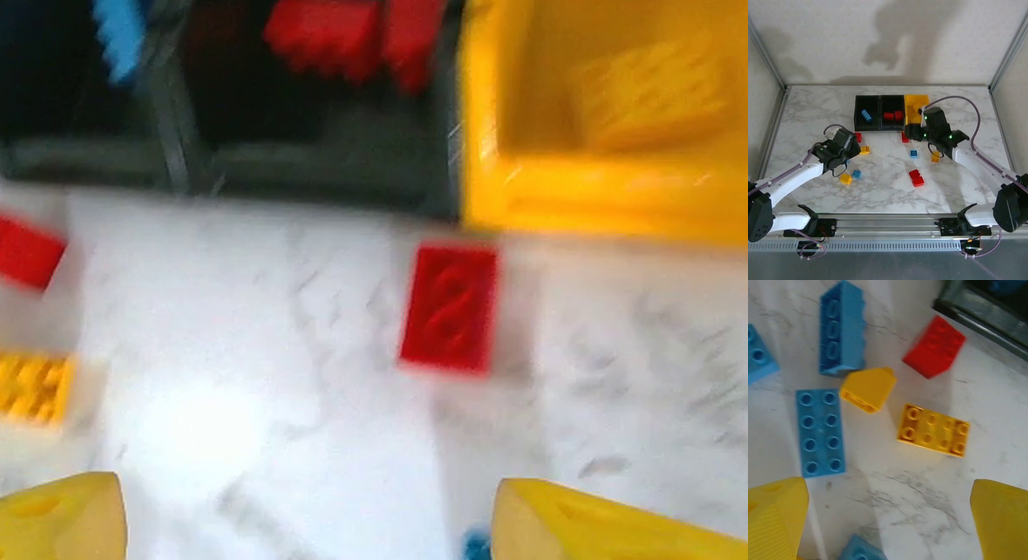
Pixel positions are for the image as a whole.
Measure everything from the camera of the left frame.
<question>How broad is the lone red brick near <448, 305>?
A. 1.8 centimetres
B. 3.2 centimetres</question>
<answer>B</answer>
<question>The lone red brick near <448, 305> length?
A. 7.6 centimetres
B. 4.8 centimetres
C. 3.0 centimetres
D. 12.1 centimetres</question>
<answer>B</answer>
